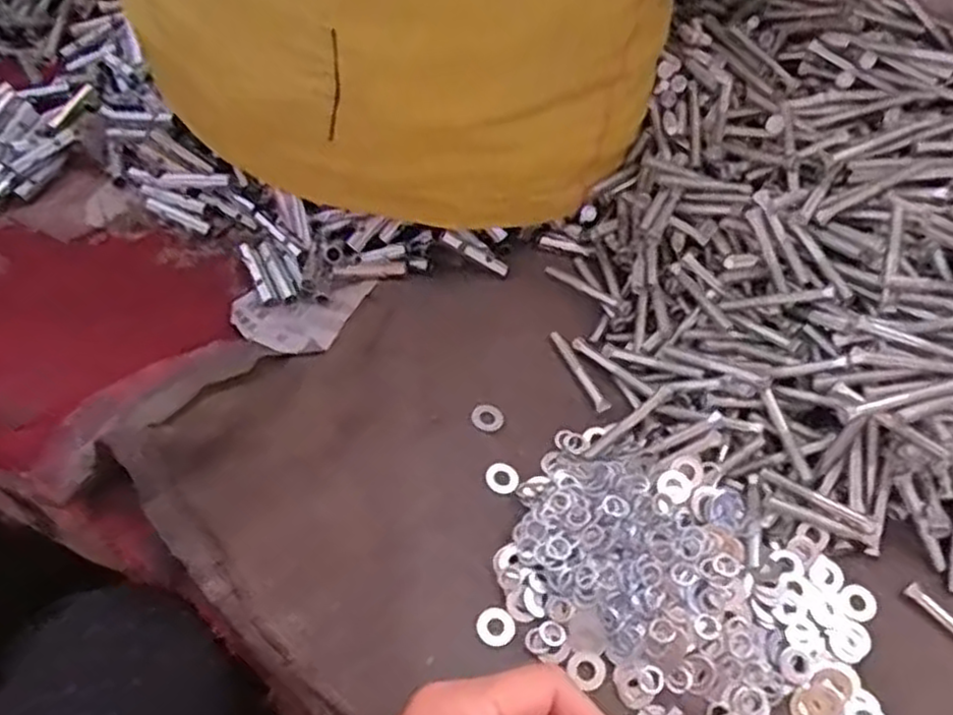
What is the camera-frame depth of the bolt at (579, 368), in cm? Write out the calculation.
Edges: (551, 332), (605, 411)
Physical span across the view ≈ 5.3 cm
Span in pixels = √((605 - 551)² + (411 - 332)²) = 96 px
Focal length ≈ 750 px
Depth = focal length · physical span / span in pixels = 750 · 5.3 / 96 = 41.4 cm
